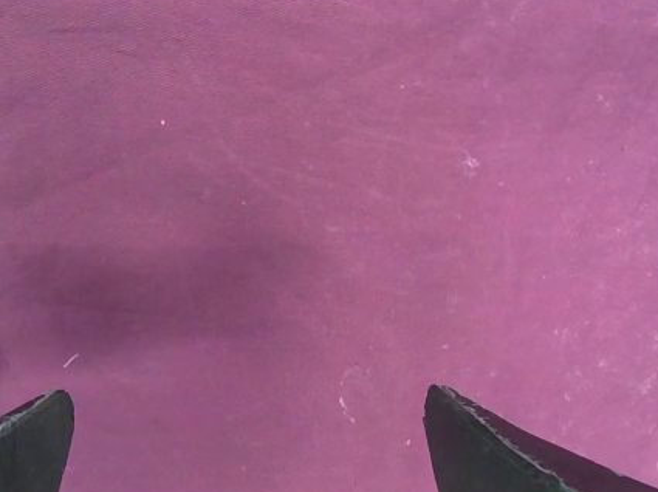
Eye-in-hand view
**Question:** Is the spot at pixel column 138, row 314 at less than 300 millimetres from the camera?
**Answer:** yep

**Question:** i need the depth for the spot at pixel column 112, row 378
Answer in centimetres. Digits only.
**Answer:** 19.1

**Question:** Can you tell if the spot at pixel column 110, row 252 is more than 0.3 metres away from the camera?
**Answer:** nope

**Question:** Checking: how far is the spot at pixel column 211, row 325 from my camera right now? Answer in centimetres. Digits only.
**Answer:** 19.7

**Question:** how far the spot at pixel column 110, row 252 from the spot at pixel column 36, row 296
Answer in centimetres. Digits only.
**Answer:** 2.6

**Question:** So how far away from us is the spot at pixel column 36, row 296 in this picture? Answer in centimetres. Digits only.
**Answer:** 17.7

